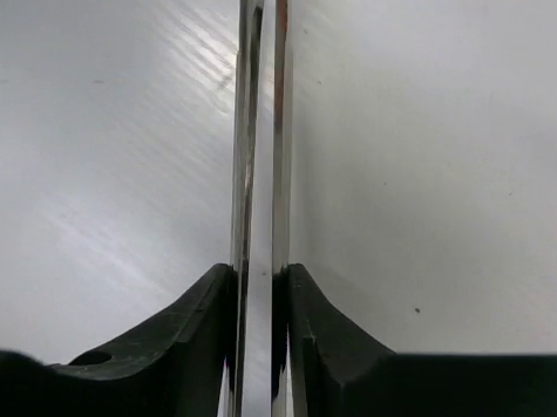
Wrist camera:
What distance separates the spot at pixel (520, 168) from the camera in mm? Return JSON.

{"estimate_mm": 178}

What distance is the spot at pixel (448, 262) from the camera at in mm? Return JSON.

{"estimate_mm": 184}

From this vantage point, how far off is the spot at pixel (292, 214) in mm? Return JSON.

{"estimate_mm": 181}

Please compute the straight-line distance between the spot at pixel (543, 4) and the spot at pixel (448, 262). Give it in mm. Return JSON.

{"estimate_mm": 102}

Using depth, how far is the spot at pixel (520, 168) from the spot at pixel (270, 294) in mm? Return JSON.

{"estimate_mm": 109}

